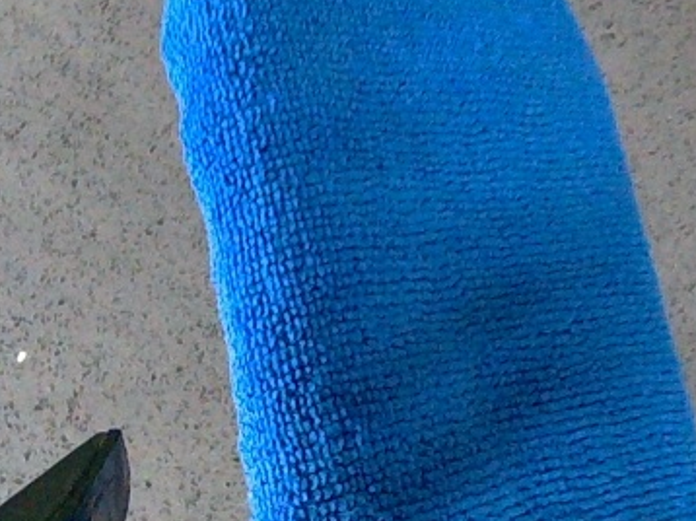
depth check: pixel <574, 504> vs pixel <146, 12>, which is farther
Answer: That would be pixel <146, 12>.
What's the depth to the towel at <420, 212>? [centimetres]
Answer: It's about 14.5 cm away.
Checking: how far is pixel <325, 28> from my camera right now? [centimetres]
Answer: Close to 15.2 cm.
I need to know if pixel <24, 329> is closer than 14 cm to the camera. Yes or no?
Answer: no
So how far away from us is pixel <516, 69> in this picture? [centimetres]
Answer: Maybe 17.0 cm.
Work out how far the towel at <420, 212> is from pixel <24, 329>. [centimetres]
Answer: Approximately 23.3 cm.
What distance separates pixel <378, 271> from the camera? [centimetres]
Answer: Maybe 13.4 cm.
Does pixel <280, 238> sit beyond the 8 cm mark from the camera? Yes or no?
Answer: yes
